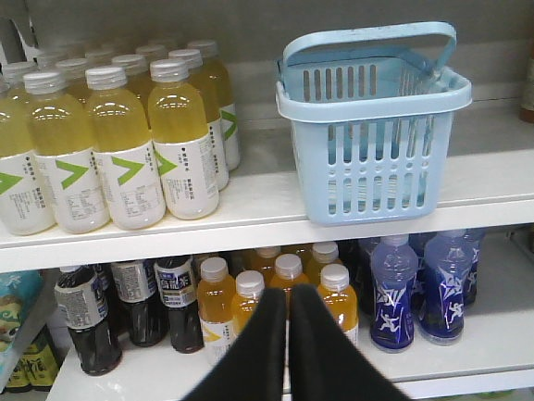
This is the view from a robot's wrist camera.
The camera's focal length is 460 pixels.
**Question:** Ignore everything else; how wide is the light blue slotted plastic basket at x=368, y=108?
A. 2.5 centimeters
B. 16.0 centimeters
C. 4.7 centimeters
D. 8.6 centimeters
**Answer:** B

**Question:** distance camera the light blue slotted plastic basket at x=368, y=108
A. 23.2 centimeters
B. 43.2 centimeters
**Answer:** B

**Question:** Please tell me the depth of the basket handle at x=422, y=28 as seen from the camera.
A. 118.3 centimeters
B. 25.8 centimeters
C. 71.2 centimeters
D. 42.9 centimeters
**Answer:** D

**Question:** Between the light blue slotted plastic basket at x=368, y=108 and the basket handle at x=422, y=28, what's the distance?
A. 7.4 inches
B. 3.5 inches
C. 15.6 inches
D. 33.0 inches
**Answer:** B

